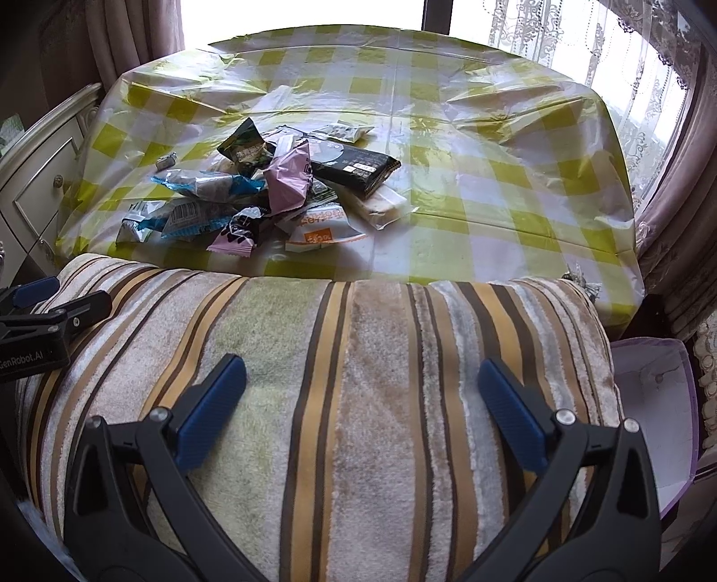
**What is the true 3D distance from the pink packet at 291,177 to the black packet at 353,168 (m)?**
0.073 m

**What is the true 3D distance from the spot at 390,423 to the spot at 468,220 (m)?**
0.215 m

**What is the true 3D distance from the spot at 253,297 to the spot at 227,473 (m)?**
0.089 m

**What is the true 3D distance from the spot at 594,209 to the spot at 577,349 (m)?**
0.285 m

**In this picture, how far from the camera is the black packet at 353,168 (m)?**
0.244 m

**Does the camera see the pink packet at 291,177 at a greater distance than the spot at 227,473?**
Yes

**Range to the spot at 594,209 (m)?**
0.265 m

